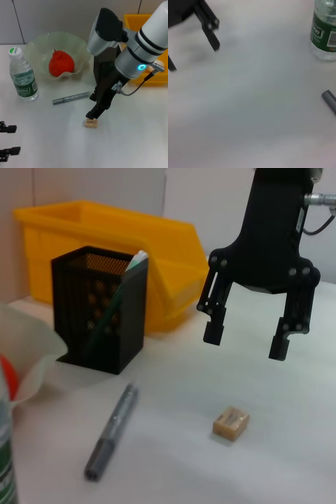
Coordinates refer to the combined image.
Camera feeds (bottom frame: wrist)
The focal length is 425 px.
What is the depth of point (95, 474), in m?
0.307
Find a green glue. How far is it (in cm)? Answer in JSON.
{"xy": [139, 258], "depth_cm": 44.2}
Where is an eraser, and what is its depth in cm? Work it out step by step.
Location: (230, 423)
Opposite edges: (218, 417), (243, 430)
Span in the image = sqrt((243 - 218)^2 + (430 - 417)^2) = 28 px
Actual span ≈ 2.5 cm
Depth = focal length * actual span / span in the image = 425 * 2.5 / 28 = 37.9 cm
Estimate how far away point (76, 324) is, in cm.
42.8
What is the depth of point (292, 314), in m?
0.313
